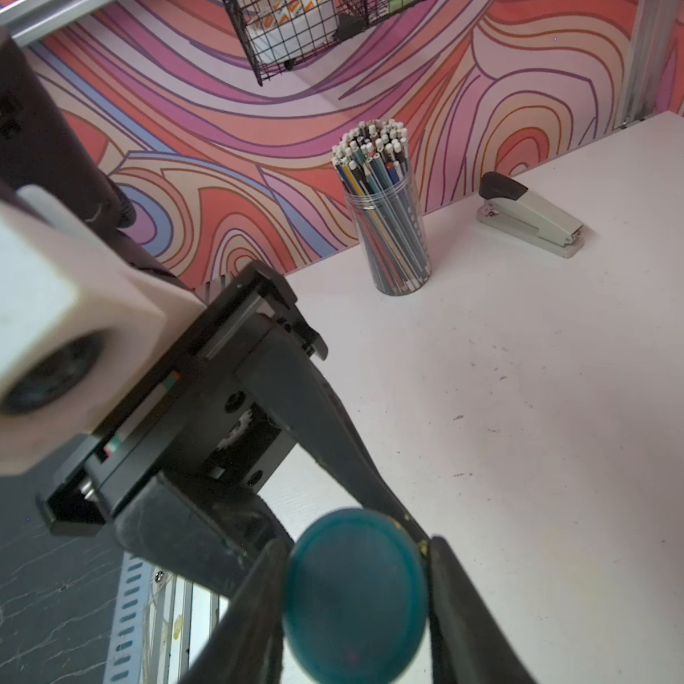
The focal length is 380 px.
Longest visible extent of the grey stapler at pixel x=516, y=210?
0.143 m
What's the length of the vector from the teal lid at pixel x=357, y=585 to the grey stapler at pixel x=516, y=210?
0.506 m
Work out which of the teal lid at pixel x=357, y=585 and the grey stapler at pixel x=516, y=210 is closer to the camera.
the teal lid
